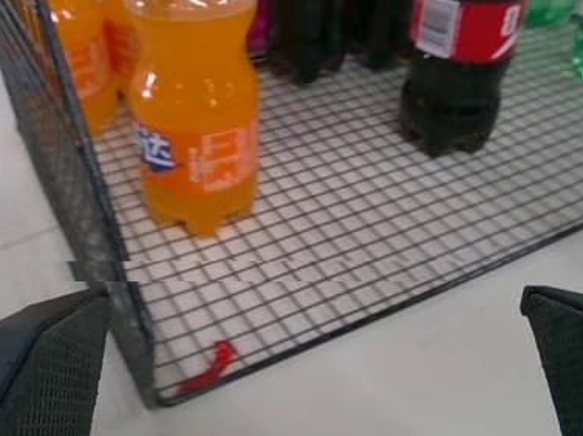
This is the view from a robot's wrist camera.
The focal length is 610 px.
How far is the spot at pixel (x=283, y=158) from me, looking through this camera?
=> 14.9 inches
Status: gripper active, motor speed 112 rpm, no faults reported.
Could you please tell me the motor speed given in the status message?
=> The reported motor speed is 112 rpm.
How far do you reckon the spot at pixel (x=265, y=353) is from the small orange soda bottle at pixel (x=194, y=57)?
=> 5.2 inches
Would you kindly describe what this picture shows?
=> Bottles of soft drinks stand in a dark wire mesh basket on a pale surface, with two dark gripper fingers visible at the sides.
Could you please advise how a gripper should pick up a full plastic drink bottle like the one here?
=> Grip the middle gently, keep upright
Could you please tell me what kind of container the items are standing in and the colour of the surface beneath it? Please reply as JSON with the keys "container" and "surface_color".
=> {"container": "wire mesh basket", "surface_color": "white"}
